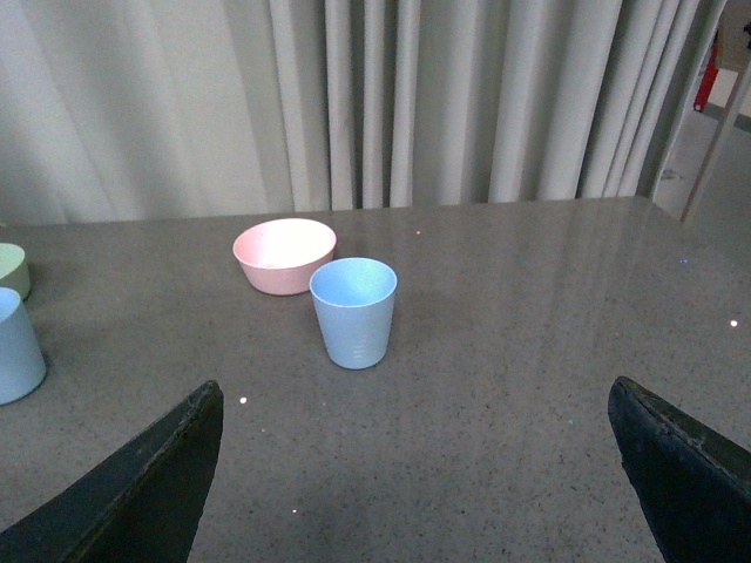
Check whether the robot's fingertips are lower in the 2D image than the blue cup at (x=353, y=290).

yes

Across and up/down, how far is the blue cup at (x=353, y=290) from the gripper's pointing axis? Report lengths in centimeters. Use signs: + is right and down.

-3.0, 15.8

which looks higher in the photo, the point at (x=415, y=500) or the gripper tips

the gripper tips

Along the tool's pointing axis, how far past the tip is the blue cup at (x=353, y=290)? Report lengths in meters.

0.312

